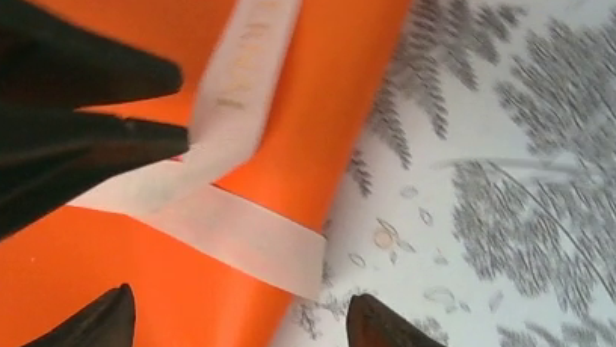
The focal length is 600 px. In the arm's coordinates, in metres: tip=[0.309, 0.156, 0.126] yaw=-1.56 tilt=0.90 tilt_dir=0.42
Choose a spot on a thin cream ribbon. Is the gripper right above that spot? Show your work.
Thin cream ribbon: pixel (174, 196)
Going straight down, the gripper lands at: (360, 259)
Gap right in the image: about -0.061 m
Gap up in the image: about 0.026 m
Image right, in the arm's axes = (cos(yaw), sin(yaw)) = (cos(-1.56), sin(-1.56)) = (0.011, -1.000)
Image up, in the arm's axes = (-sin(yaw), cos(yaw)) = (1.000, 0.011)
Move = gap right * image right + gap up * image up = -0.061 * (0.011, -1.000) + 0.026 * (1.000, 0.011) = (0.025, 0.061) m
Target = tip + move = (0.309, 0.156) + (0.025, 0.061) = (0.334, 0.217) m
Length of the move = sqrt(0.025^2 + 0.061^2) = 0.066 m
Lined up (within 0.02 m)? 0.066 >= 0.02, so no
